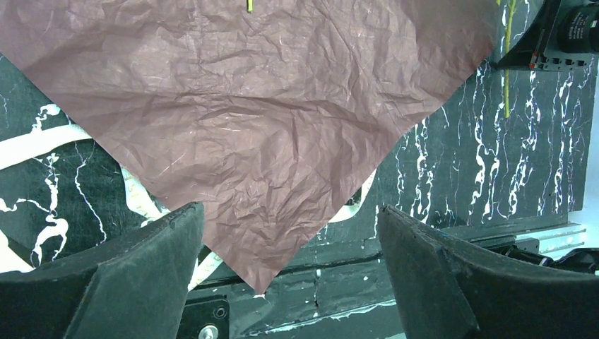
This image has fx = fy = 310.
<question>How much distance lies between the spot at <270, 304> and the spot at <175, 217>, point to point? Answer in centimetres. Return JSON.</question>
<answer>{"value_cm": 26.8}</answer>
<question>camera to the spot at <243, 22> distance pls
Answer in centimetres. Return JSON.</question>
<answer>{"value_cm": 30.3}</answer>
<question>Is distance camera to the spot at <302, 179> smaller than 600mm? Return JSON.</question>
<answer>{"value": true}</answer>
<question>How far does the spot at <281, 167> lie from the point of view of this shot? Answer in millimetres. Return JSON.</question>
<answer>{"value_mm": 335}</answer>
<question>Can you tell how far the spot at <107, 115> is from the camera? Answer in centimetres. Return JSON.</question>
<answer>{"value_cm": 25.6}</answer>
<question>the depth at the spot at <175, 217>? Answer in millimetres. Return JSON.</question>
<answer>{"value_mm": 119}</answer>
